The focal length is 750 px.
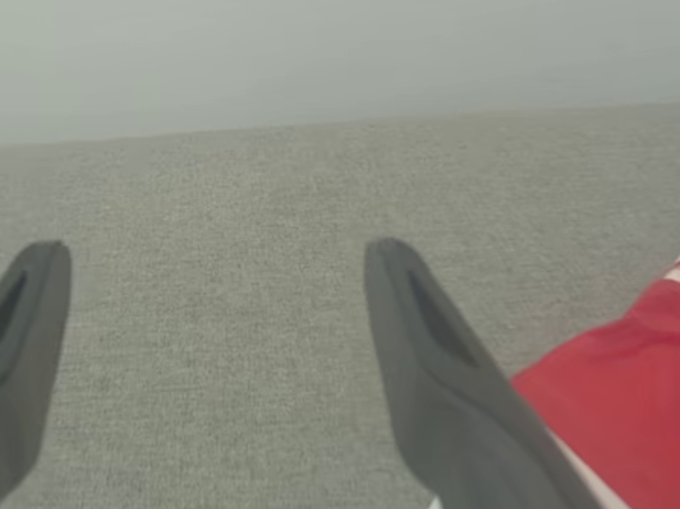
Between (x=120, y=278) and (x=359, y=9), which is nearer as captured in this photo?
(x=120, y=278)

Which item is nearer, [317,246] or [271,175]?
[317,246]

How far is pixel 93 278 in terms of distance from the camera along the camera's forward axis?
0.29m

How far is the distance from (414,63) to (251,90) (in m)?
0.14

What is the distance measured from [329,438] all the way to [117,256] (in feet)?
0.43

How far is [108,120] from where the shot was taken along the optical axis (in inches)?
23.86

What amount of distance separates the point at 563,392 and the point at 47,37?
490 mm

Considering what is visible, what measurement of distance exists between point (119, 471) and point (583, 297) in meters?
0.18

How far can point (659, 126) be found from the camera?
42.2 centimetres

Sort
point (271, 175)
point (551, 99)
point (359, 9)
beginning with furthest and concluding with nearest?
point (551, 99) → point (359, 9) → point (271, 175)

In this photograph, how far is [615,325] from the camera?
0.813ft

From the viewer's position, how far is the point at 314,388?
0.817ft

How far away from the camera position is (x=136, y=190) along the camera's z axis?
1.183ft

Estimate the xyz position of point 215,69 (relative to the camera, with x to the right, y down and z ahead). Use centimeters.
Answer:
(-10.2, -15.3, 59.4)

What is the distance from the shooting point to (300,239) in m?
0.32

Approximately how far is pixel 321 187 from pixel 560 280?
120 millimetres

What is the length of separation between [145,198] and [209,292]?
0.285ft

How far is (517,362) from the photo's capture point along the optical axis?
26.0 centimetres

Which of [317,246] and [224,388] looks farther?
[317,246]

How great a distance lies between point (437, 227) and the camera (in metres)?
0.33

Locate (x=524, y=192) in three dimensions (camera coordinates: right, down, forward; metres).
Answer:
(0.084, -0.030, 0.353)

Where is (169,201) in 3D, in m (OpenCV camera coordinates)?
(-0.081, -0.026, 0.349)

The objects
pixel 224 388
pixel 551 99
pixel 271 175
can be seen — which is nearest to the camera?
pixel 224 388
